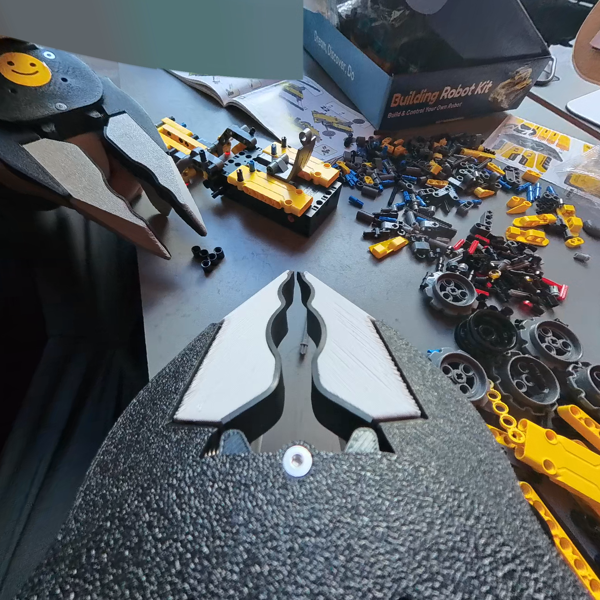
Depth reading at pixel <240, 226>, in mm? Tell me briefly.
The depth is 233 millimetres.
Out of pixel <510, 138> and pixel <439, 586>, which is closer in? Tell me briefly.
That's pixel <439, 586>.
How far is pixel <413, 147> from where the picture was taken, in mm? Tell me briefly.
About 294 millimetres from the camera.
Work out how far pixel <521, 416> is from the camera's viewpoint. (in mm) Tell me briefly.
Maybe 159 millimetres.
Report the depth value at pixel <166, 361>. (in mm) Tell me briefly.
Around 169 millimetres.
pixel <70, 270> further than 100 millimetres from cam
Yes.
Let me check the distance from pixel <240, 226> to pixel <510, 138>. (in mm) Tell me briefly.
Just about 373 millimetres.
